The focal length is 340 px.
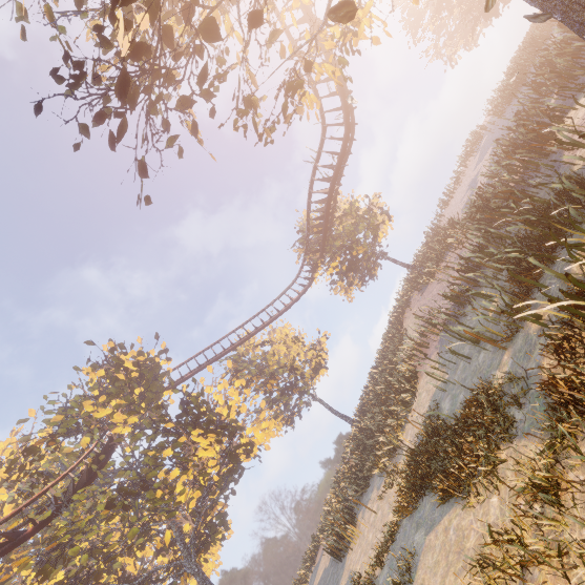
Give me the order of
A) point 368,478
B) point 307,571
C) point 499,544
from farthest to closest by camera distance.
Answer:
point 307,571 > point 368,478 > point 499,544

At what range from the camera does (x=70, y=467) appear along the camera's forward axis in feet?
56.3

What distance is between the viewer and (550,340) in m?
5.91

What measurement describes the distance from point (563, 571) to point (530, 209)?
9.56m

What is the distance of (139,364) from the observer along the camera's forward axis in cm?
2333

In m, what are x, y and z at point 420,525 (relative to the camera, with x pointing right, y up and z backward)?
(3.27, -5.97, -8.97)

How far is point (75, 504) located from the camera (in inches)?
597

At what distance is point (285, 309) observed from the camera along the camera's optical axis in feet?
105

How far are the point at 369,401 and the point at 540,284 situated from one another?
857 inches

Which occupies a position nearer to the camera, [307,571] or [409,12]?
[307,571]

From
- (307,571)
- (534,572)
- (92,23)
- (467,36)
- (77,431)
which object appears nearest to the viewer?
(534,572)

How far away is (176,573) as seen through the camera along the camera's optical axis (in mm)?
20642

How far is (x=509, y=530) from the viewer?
191 inches

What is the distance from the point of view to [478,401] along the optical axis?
8.13 metres

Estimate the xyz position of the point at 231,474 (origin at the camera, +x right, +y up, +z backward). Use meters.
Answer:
(-3.84, -11.24, -21.25)

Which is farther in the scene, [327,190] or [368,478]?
[327,190]

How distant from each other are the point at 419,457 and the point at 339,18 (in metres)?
11.3

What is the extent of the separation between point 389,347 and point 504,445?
23.4 metres

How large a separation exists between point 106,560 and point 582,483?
21.1 metres

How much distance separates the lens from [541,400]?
582 centimetres

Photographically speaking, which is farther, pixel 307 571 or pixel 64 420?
pixel 307 571

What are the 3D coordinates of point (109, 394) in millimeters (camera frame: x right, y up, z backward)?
(-11618, -6399, -21218)

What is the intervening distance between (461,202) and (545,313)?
2434 cm
